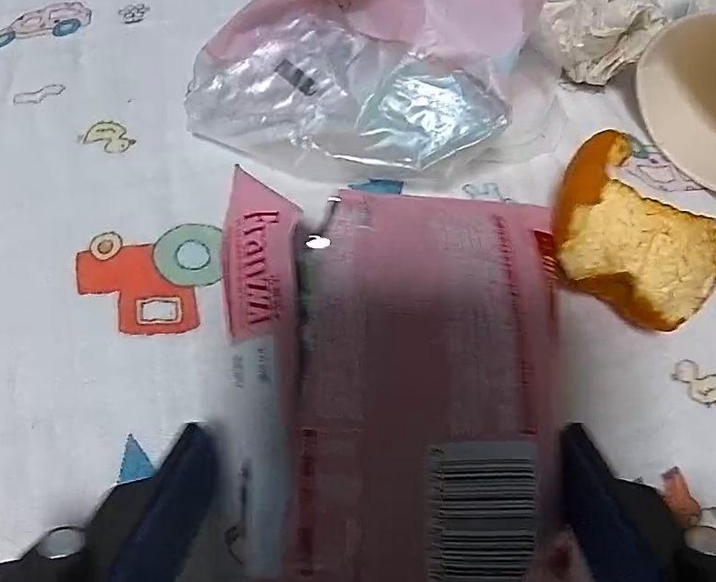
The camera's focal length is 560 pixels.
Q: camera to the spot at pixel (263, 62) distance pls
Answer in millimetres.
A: 152
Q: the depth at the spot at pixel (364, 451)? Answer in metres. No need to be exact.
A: 0.11
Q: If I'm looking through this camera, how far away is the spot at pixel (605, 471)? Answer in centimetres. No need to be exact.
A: 9
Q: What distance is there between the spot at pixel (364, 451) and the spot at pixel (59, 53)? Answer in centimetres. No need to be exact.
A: 20
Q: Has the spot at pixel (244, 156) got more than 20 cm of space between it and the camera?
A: no
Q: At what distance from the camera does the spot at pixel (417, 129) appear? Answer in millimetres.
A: 149
